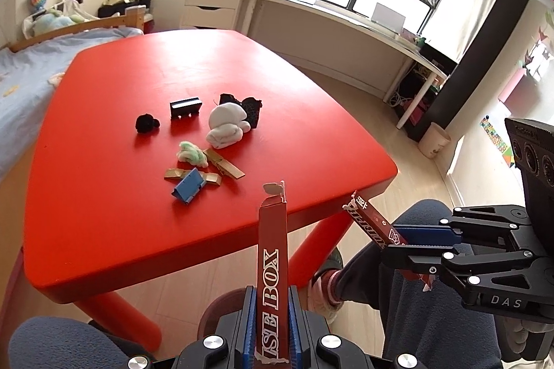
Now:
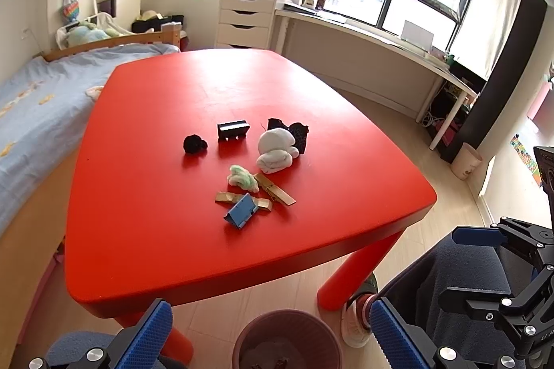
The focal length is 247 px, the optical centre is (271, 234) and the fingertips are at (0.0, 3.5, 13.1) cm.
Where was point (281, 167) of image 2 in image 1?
[231, 142]
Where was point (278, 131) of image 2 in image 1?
[229, 106]
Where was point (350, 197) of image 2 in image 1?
[304, 170]
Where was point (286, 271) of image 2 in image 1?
[237, 246]
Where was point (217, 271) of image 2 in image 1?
[164, 248]
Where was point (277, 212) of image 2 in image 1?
[226, 186]
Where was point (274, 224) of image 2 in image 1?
[222, 198]
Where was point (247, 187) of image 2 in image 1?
[196, 163]
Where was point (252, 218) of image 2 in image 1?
[200, 193]
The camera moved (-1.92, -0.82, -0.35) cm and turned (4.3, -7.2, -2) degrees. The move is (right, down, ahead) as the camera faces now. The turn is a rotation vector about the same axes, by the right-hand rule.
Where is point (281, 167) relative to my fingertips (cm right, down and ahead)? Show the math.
In image 1: (231, 142)
Lens distortion: too large to triangulate
Depth by eye ≈ 28.1 cm
Right of the camera ≈ 1.2 cm
Down from the camera ≈ -7.8 cm
Offset = (right, down, depth) - fingertips = (1.2, -7.8, 28.1) - (0.0, 3.5, 13.1) = (1.2, -11.3, 15.0) cm
If I closed now, would that point be between the fingertips? no
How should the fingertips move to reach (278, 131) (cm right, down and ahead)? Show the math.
In image 1: (229, 106)
Lens distortion: too large to triangulate
Depth by eye ≈ 26.6 cm
Right of the camera ≈ 0.8 cm
Down from the camera ≈ -11.8 cm
Offset = (right, down, depth) - fingertips = (0.8, -11.8, 26.6) - (0.0, 3.5, 13.1) = (0.8, -15.3, 13.5) cm
If I closed now, would that point be between the fingertips? no
